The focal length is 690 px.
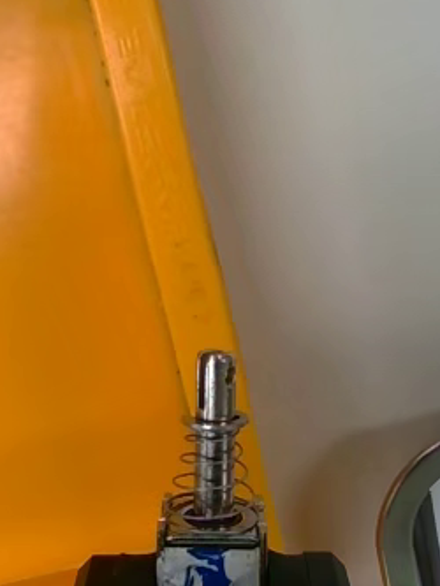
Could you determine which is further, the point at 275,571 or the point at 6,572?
the point at 6,572

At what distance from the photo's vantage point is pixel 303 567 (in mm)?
99

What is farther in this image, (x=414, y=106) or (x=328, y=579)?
(x=414, y=106)

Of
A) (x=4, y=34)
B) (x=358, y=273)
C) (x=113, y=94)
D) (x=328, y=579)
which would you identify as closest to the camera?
(x=328, y=579)

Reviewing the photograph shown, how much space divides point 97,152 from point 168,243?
0.245 ft

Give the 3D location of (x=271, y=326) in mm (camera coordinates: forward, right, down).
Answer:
(256, 19, 12)

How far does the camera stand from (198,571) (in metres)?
0.095

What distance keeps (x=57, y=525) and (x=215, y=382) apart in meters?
0.192

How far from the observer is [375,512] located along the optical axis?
0.897 feet

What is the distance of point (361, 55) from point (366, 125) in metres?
0.025

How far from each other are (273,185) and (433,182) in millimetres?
59

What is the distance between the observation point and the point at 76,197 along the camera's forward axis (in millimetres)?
241

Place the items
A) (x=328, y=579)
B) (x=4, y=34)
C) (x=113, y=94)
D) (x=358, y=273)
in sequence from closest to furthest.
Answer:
(x=328, y=579), (x=113, y=94), (x=4, y=34), (x=358, y=273)

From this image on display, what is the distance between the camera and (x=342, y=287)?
25.5cm

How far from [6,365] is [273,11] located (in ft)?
0.516

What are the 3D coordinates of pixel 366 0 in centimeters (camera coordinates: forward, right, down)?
(23.4, 5.1, -10.2)

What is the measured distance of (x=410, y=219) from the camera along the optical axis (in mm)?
251

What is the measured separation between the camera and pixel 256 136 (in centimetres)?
24.2

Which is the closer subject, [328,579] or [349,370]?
[328,579]

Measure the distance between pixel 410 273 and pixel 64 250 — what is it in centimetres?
12.6

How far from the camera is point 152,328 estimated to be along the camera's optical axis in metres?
0.252

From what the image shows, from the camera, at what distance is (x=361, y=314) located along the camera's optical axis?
0.257m

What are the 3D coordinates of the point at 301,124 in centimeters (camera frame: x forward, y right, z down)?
(24.2, 2.9, -6.0)
